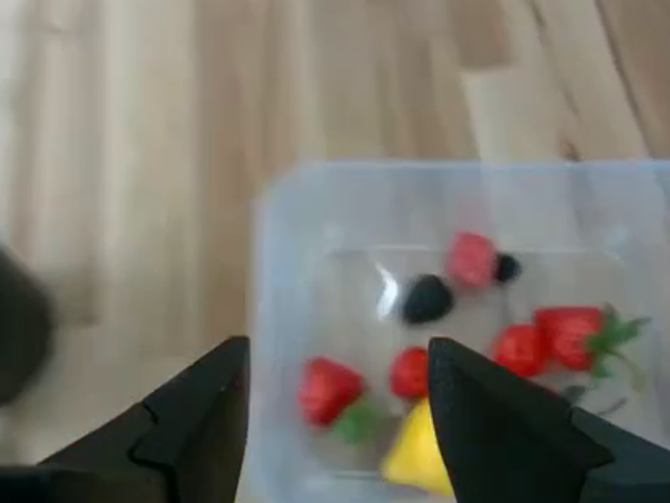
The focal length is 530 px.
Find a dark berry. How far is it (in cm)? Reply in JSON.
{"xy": [430, 298], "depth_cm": 25.3}
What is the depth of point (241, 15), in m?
0.333
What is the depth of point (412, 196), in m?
0.288
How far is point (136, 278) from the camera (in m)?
0.292
